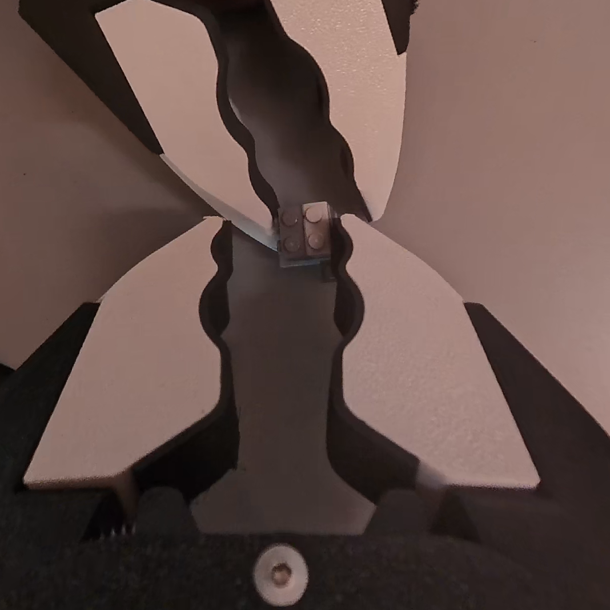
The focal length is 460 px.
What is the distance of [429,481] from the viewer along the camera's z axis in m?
0.068

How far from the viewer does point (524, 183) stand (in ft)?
0.529

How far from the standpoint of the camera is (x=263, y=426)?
0.182 m

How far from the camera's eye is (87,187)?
0.640ft

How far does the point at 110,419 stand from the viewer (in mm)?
71

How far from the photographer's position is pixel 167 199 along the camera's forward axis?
188mm

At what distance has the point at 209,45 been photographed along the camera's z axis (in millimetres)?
114

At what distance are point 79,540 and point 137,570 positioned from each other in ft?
0.036

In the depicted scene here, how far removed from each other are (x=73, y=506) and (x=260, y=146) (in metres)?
0.149

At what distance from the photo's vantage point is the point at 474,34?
0.162m

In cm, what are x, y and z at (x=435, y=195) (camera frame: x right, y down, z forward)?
(4.6, -4.2, 16.7)

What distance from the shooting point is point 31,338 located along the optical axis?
0.201 m

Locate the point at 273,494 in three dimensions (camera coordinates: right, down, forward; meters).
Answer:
(-0.013, 0.068, 0.182)

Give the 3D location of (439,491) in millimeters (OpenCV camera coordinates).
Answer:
(18, 24, 67)
